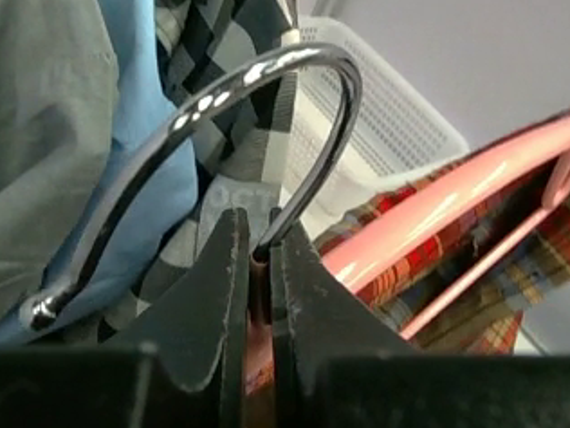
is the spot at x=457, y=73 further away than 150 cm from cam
No.
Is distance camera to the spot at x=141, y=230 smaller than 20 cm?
No.
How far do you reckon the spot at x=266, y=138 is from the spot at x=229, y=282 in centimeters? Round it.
33 cm.
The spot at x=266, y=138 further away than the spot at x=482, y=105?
No.
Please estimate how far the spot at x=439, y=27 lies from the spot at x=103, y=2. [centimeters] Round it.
75 cm.
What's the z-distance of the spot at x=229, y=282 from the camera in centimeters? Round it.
10 cm.
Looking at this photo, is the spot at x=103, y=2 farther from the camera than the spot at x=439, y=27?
No.
